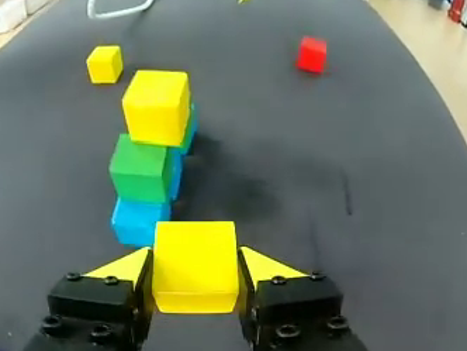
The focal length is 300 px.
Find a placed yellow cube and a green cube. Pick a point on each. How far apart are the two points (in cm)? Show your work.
Placed yellow cube: at (194, 253), depth ≈ 9.7 cm
Green cube: at (142, 168), depth ≈ 15.7 cm
Difference in the image plane ≈ 3.8 cm
Depth difference = 15.7 - 9.7 = 6.0 cm
Distance = √(difference in the image plane² + depth difference²) = √(3.8² + 6.0²) = 7.1 cm
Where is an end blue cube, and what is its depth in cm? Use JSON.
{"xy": [135, 217], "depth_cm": 17.0}
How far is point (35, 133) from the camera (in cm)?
26.1
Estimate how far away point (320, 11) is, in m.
0.459
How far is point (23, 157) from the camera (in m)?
0.240
